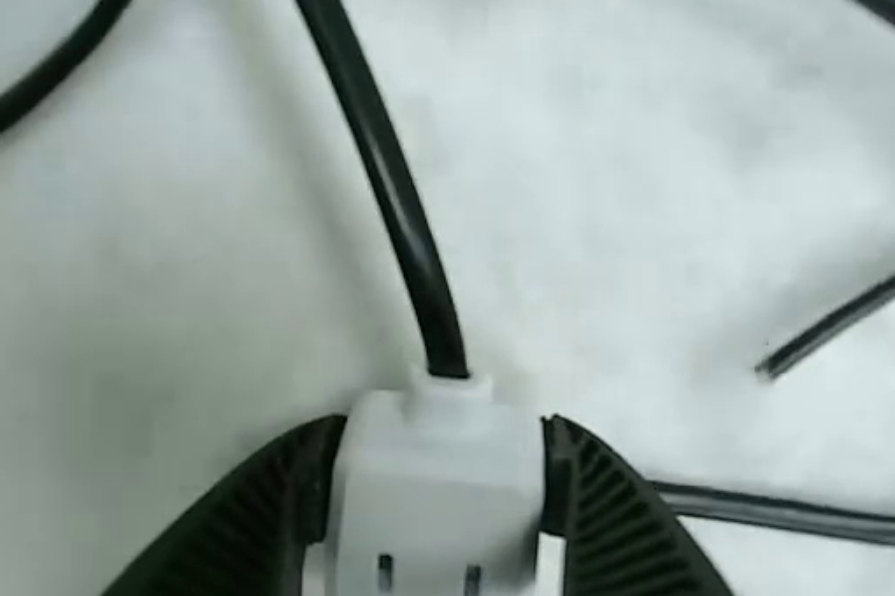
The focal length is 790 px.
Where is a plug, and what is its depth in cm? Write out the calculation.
Position in the image: (437, 495)
Opposite edges: (327, 536), (536, 557)
Size in the image = √((536 - 327)² + (557 - 536)²) = 210 px
Physical size ≈ 3.1 cm
Depth = focal length × physical size / size in the image = 790 × 3.1 / 210 = 11.7 cm
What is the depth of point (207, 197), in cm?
12.5
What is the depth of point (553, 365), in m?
0.13
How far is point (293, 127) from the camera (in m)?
0.12
